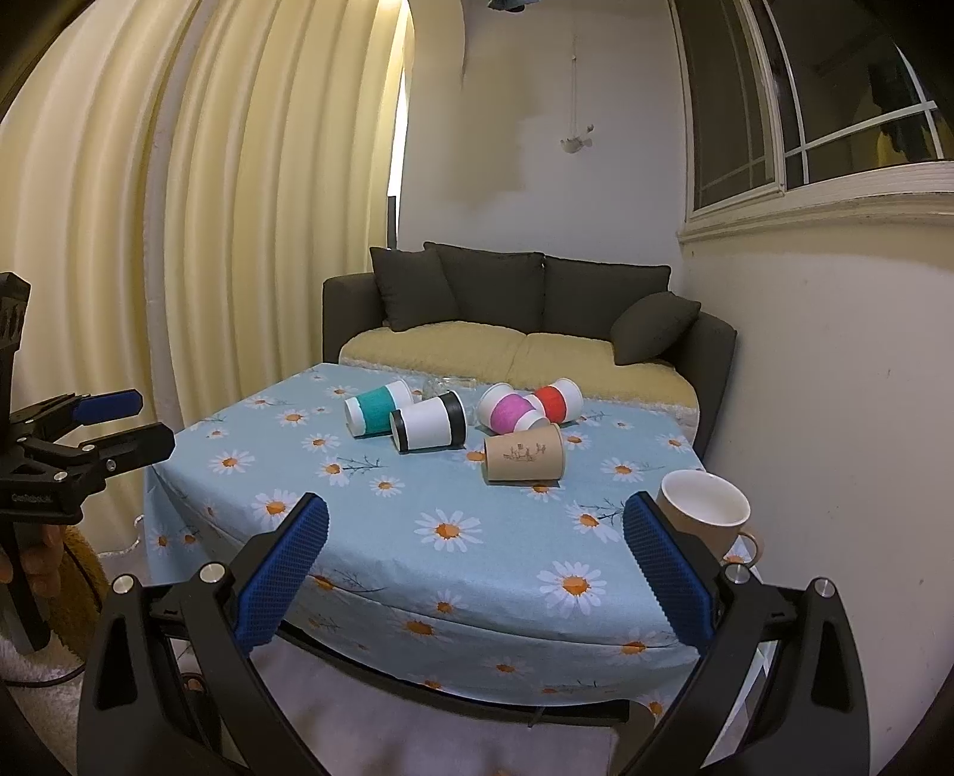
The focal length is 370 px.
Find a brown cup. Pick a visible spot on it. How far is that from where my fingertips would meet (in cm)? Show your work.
Where the fingertips would meet: pixel (475, 497), depth ≈ 12.9 cm
Brown cup: pixel (522, 456), depth ≈ 40.4 cm
Forward = object depth - fingertip depth = 40.4 - 12.9 = 27.5 cm
Right of the fingertips ≈ 5.5 cm
Down from the fingertips ≈ 3.1 cm
Straight-line distance = √(forward² + right² + down²) = √(27.5² + 5.5² + 3.1²) = 28.2 cm
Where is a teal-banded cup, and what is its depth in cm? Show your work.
Pixel: (369, 410)
Edge pixels: (346, 424), (414, 398)
Apparent size = √((414 - 346)² + (424 - 398)²) = 73 px
True size ≈ 10.3 cm
Depth = focal length × true size / apparent size = 370 × 10.3 / 73 = 52.2 cm
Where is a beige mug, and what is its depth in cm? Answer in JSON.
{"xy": [707, 507], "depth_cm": 29.1}
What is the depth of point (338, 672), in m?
0.494
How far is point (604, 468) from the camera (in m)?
0.466
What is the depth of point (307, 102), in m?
0.936
